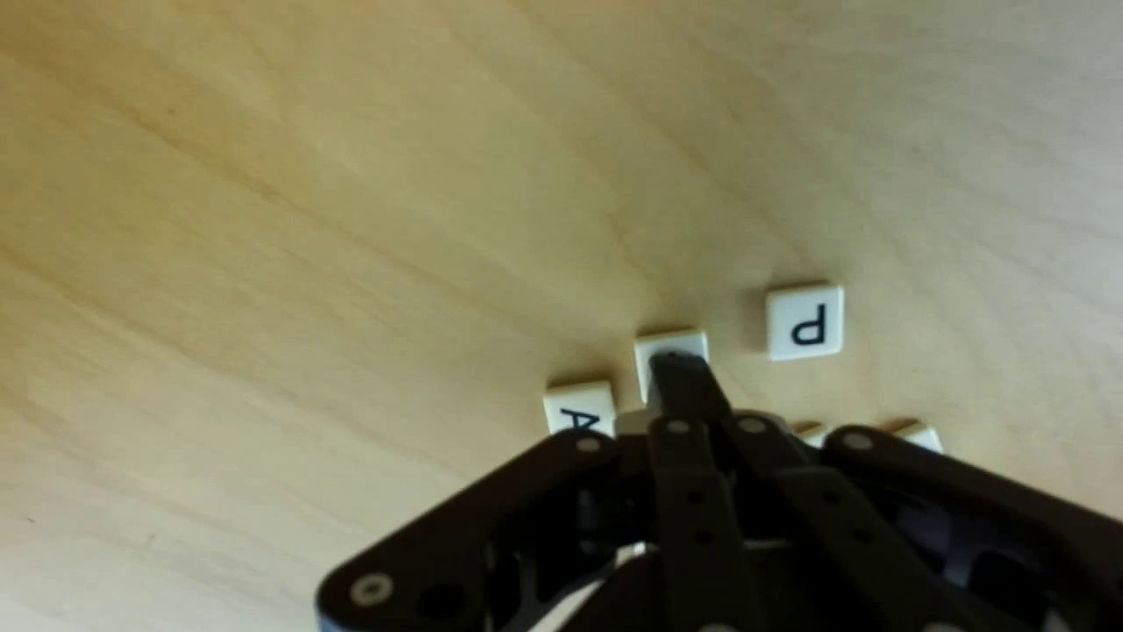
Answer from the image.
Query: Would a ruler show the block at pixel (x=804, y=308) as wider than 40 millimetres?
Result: No.
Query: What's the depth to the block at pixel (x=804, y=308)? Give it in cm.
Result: Around 16.3 centimetres.
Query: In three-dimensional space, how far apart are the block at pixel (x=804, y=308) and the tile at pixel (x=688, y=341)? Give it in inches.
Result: Around 1.2 inches.
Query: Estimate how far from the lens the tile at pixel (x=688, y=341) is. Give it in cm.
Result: Around 16.9 centimetres.
